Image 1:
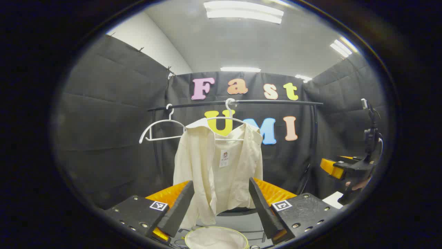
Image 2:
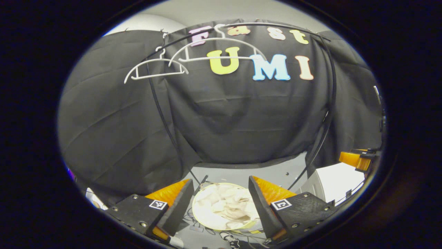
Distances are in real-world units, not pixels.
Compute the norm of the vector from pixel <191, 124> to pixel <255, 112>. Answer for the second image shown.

Roughly 0.70 m.

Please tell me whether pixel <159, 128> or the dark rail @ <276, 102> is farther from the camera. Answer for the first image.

Pixel <159, 128>, by depth.

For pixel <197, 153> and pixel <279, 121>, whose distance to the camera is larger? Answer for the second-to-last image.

Looks like pixel <279, 121>.

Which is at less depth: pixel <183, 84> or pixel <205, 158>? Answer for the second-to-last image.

Pixel <205, 158>, it seems.

